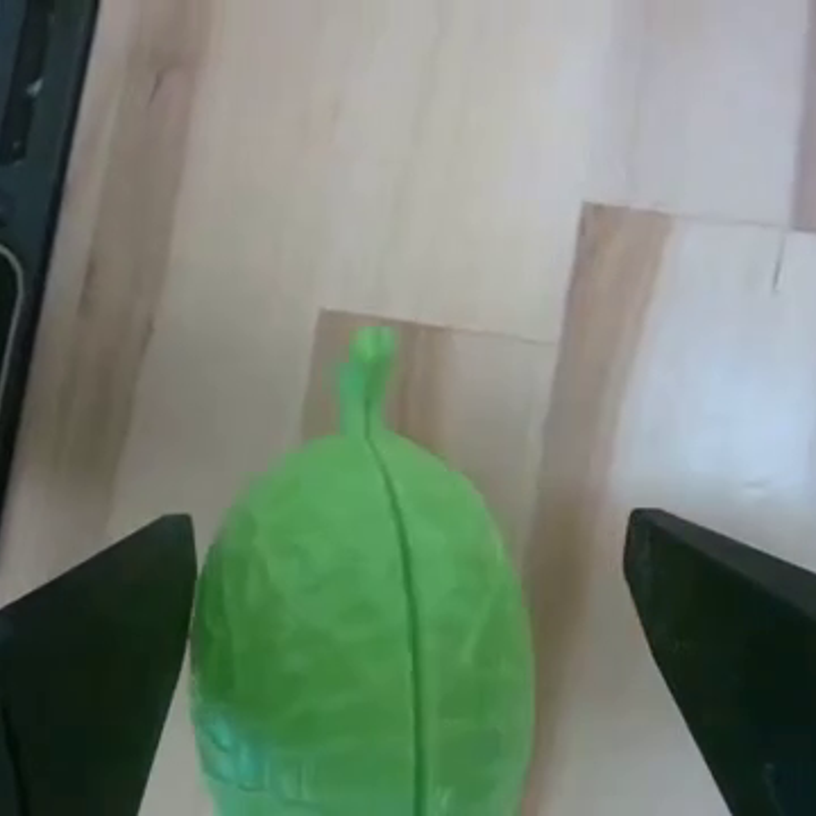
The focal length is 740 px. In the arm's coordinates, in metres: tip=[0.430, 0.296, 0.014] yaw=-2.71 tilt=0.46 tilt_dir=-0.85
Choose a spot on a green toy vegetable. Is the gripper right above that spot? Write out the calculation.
Green toy vegetable: at (363, 624)
Going straight down, the gripper lands at: (413, 536)
Error right in the picture ≈ -0.006 m
Error up in the picture ≈ -0.010 m
Picture right, in the arm's axes = (cos(yaw), sin(yaw)) = (cos(-2.71), sin(-2.71)) = (-0.908, -0.418)
Picture up, in the arm's axes = (-sin(yaw), cos(yaw)) = (0.418, -0.908)
Move = error right × picture right + error up × picture up = -0.006 × (-0.908, -0.418) + (-0.010) × (0.418, -0.908) = (0.001, 0.012) m
New position = tip + move = (0.430, 0.296) + (0.001, 0.012) = (0.431, 0.308) m
Distance to move = √(0.001² + 0.012²) = 0.012 m
Lined up (within 0.02 m)? 0.012 < 0.02, so yes
